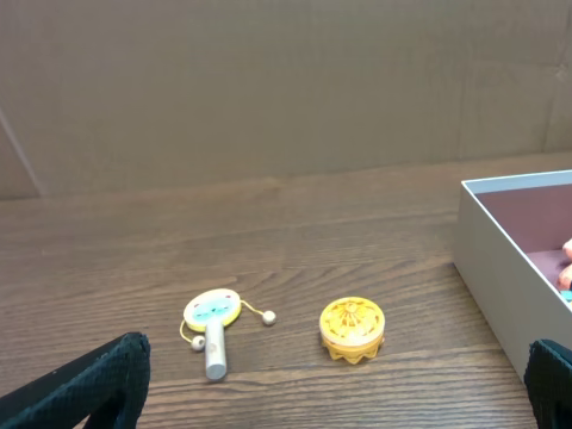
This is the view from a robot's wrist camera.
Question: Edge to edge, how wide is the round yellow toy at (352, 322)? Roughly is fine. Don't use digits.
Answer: Five centimetres

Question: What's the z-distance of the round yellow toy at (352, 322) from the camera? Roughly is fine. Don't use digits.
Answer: Thirty centimetres

